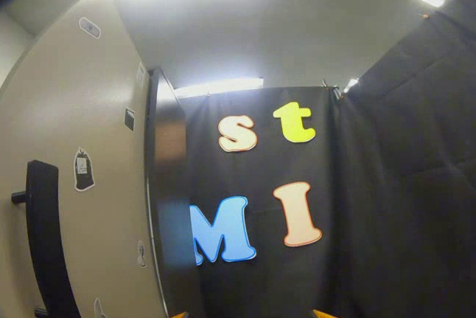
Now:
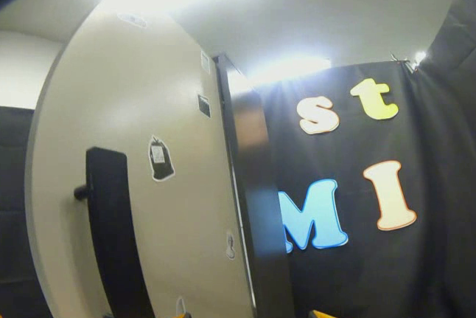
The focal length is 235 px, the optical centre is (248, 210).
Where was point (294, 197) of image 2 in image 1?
[205, 212]
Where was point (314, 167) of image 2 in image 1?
[226, 184]
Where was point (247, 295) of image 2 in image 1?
[158, 303]
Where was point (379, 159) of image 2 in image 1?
[290, 179]
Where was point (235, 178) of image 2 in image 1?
[149, 190]
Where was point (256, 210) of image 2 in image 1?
[166, 222]
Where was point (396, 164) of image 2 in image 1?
[305, 186]
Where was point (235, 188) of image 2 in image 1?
[148, 200]
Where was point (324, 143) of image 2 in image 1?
[239, 161]
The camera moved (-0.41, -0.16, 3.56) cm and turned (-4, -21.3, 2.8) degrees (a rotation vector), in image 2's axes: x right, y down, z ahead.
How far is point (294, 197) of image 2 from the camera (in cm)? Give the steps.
Match in image 1: (205, 212)
Lens distortion: small
Corrected for the turn = (205, 212) rotated by (4, 21.3, -2.8) degrees = (293, 195)
Parallax in y = 195 - 197 = -2 px, too small to triangulate
Depth by eye ~ 86.8 cm
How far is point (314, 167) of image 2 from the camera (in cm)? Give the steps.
Match in image 1: (226, 184)
Lens distortion: too large to triangulate
Depth by eye ~ 88.2 cm
